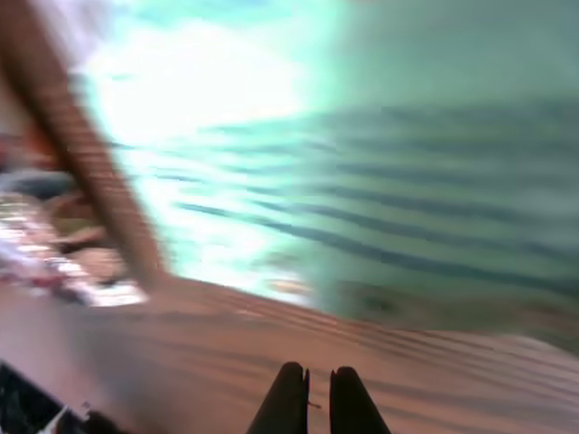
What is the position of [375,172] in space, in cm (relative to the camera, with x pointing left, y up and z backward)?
(-1.6, 0.8, -8.5)

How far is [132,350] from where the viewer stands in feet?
0.830

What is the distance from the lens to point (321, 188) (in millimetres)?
96

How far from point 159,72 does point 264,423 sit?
8.2 centimetres

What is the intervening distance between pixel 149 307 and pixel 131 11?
0.129 metres

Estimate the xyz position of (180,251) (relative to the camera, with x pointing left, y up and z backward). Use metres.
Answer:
(0.035, -0.011, -0.153)

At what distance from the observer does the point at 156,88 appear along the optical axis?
11.4cm

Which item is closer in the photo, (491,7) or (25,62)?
(491,7)

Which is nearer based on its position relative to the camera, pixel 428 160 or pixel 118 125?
pixel 428 160

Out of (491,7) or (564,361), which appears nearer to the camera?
(491,7)

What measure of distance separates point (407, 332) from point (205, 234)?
0.215ft

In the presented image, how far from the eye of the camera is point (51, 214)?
15.9 centimetres

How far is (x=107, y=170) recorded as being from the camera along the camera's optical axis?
15.5cm

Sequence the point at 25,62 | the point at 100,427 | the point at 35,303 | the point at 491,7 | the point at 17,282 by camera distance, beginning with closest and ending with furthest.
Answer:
1. the point at 491,7
2. the point at 25,62
3. the point at 17,282
4. the point at 35,303
5. the point at 100,427

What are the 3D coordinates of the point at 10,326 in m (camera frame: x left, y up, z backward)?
(0.271, -0.108, -0.469)

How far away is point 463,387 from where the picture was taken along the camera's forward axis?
0.102m

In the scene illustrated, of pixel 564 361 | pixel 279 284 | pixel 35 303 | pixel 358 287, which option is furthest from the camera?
pixel 35 303

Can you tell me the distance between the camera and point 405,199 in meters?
0.084

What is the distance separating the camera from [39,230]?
6.31 inches

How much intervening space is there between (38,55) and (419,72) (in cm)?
12.1

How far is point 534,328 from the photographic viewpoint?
8.1cm
